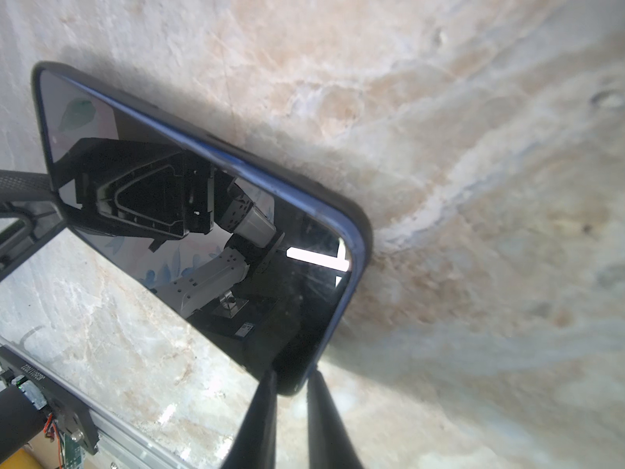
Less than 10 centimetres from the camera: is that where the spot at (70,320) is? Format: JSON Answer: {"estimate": false}
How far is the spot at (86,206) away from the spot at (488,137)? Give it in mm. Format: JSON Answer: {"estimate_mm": 145}
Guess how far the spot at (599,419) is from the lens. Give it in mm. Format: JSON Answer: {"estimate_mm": 75}
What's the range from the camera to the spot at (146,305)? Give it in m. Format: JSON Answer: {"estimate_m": 0.144}
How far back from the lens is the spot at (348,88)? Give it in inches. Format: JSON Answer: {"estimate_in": 2.8}
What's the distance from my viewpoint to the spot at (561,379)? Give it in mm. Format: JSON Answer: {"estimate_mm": 75}
